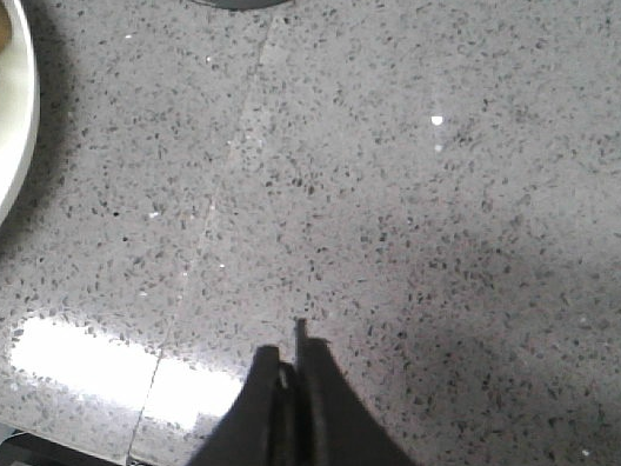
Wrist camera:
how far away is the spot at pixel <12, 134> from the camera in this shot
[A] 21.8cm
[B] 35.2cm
A

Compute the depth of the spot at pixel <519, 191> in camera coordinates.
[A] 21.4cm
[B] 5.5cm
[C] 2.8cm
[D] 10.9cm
A

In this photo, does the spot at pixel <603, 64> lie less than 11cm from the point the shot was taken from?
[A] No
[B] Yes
A

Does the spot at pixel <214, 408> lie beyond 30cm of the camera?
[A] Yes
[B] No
B

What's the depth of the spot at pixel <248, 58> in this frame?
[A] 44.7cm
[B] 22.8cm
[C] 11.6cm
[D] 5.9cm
B

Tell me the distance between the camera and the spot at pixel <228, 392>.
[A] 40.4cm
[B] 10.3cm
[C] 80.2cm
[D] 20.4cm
D

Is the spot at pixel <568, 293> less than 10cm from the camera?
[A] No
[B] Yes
A

